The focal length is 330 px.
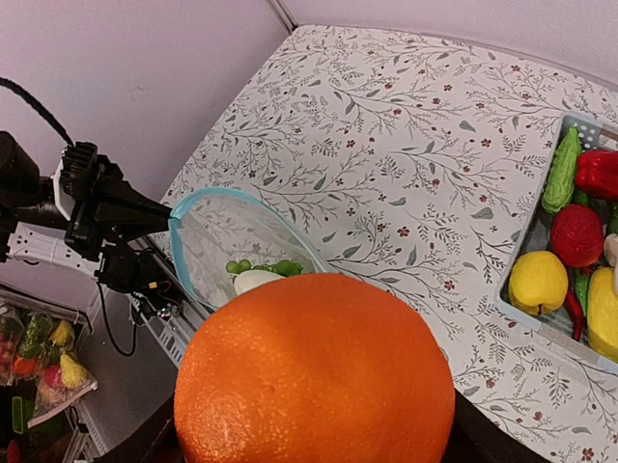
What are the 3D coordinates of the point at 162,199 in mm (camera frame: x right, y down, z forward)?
(-368, -76, 764)

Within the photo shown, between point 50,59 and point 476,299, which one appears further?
point 50,59

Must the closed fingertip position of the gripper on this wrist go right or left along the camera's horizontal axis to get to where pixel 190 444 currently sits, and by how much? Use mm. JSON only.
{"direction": "left", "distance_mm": 28}

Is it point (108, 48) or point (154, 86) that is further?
point (154, 86)

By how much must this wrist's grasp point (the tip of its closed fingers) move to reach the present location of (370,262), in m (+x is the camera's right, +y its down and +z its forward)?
(0.086, -0.004, 0.380)

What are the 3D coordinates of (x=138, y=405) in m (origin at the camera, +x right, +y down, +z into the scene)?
(-0.358, 0.368, 0.556)

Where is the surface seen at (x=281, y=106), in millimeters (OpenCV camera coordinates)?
(-64, -274, 697)

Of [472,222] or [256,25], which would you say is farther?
[256,25]

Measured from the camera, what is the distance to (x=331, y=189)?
0.552 metres

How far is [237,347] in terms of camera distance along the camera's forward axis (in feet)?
0.217

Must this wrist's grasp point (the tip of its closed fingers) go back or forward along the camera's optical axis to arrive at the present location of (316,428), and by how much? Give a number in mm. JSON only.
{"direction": "back", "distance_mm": 38}

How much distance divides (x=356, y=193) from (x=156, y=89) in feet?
1.793

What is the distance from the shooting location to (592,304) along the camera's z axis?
0.282 m

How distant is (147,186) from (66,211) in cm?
54.8

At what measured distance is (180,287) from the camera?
616mm

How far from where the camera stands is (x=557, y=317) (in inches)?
12.84

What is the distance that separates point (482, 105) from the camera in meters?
0.485

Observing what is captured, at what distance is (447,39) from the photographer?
0.574m

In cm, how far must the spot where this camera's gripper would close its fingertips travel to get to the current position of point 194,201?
25.1

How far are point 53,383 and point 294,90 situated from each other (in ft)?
3.128

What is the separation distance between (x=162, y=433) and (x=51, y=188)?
334 millimetres

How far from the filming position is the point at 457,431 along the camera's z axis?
0.065 m

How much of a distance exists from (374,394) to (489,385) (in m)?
0.386

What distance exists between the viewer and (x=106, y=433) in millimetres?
567

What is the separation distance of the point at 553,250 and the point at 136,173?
84.9 cm

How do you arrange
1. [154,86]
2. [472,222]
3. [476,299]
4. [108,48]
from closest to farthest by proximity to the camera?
[476,299]
[472,222]
[108,48]
[154,86]

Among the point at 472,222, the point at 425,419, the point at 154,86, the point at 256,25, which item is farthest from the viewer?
the point at 256,25
